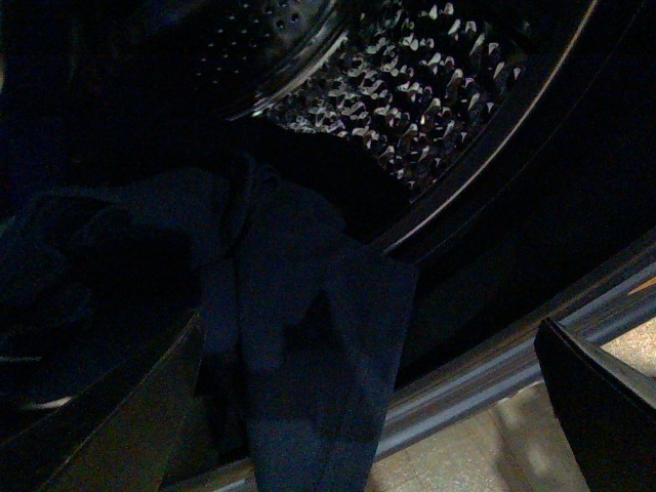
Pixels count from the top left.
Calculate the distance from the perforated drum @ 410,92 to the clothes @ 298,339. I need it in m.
Approx. 0.317 metres.

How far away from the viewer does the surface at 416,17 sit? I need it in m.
Approx. 0.439 metres.

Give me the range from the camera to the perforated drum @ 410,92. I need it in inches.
Approx. 16.8 inches.

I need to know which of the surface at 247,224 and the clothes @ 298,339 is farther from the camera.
The surface at 247,224.

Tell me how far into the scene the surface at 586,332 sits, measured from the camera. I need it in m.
Approx. 0.236 metres.

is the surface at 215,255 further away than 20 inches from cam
No.

